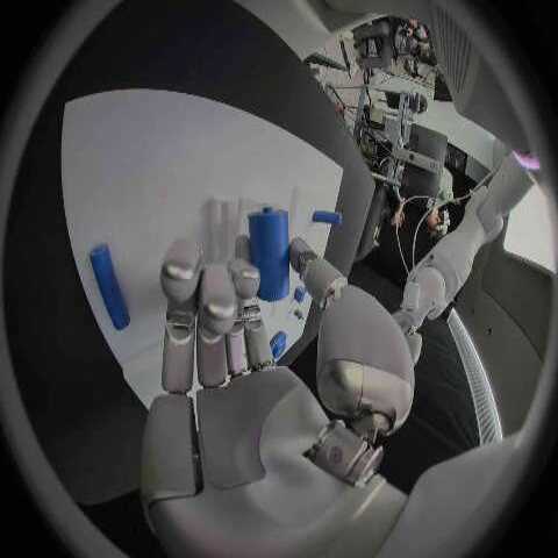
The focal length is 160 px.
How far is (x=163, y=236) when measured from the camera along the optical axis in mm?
102

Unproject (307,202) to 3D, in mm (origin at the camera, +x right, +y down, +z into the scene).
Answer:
(49, -90, 220)

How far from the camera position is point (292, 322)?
1.173 ft

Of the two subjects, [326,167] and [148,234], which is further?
[326,167]

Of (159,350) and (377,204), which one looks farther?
(377,204)

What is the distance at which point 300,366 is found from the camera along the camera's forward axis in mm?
916

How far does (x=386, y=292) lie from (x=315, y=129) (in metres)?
2.597

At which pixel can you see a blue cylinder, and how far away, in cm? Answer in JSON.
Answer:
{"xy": [269, 252], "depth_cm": 11.7}

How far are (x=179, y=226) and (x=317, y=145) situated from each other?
8.00 inches

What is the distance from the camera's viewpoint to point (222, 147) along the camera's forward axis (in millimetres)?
108

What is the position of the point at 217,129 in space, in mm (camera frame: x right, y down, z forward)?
(-46, -95, 98)

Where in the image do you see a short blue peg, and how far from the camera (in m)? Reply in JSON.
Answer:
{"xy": [327, 217], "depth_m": 0.226}

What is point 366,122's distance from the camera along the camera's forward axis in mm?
867

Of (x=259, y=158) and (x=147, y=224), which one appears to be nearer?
(x=147, y=224)

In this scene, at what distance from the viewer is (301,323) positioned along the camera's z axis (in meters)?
0.418

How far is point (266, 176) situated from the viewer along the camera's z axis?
15.2 cm

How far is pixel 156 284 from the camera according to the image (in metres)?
0.110

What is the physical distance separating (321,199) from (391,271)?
9.812 ft

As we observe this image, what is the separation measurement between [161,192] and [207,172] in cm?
3.9
